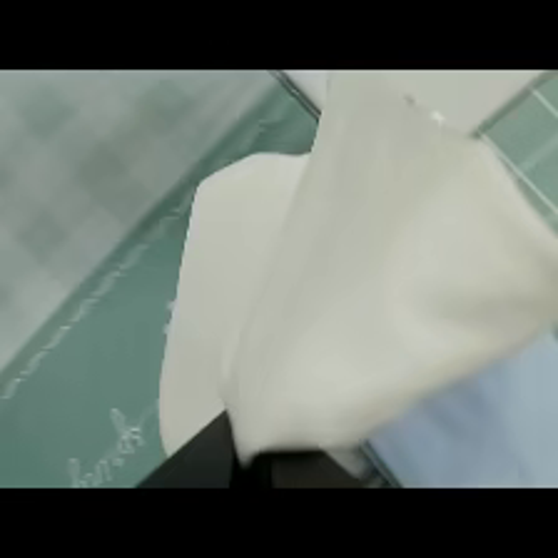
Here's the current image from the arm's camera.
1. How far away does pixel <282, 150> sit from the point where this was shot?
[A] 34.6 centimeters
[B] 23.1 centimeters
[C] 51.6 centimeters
C
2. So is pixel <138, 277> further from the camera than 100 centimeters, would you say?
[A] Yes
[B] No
B
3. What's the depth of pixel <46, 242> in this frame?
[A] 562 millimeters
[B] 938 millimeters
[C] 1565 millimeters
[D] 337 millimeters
A
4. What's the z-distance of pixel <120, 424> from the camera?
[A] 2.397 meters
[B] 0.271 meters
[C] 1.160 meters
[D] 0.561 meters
D
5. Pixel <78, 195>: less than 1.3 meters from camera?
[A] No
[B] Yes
B
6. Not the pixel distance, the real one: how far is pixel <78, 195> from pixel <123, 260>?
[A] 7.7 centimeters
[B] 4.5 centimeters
A
